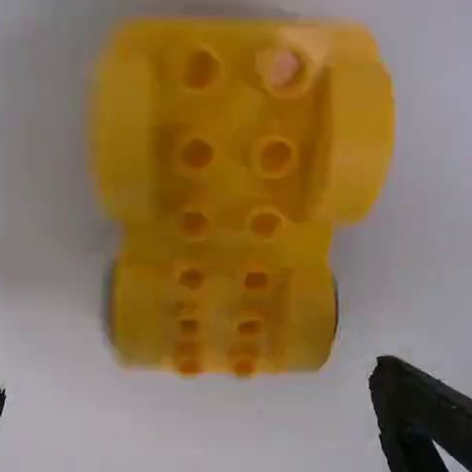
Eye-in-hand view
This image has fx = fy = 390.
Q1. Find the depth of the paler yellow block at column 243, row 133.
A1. That's 8.1 centimeters.

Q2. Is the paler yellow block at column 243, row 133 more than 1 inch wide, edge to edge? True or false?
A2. true

